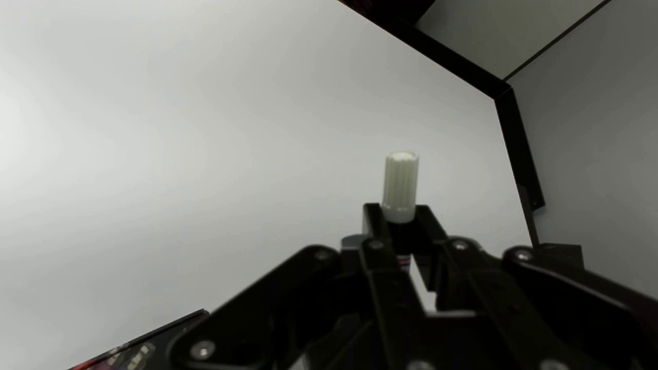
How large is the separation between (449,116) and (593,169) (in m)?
0.457

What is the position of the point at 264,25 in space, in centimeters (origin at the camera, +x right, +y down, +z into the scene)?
(-9.1, -22.4, 52.3)

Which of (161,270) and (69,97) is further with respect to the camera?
(69,97)

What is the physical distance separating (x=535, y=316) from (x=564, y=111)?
1.114 metres

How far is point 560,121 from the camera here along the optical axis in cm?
100.8

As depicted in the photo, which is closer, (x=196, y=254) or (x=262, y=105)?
(x=196, y=254)

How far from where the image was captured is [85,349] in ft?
0.826

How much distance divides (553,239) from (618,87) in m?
0.397

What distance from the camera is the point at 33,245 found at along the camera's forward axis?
10.38 inches

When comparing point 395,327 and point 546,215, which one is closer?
point 395,327

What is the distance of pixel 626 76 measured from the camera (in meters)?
0.897

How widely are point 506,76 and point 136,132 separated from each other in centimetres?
121.9

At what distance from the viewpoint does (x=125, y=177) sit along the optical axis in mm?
320

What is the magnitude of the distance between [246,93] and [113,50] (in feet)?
0.450

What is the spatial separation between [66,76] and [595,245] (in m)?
0.965

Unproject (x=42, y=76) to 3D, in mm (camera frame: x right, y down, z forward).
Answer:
(-247, -94, 323)

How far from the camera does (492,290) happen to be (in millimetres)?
96

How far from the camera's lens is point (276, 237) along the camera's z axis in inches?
14.59

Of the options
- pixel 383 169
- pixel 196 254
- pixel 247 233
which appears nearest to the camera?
pixel 196 254

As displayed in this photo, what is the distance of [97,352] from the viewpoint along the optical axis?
0.254 metres

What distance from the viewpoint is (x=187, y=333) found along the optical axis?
0.288ft

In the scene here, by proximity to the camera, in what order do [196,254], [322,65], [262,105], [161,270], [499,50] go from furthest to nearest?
[499,50]
[322,65]
[262,105]
[196,254]
[161,270]

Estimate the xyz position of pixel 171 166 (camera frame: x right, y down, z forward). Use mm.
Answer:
(-146, -19, 347)
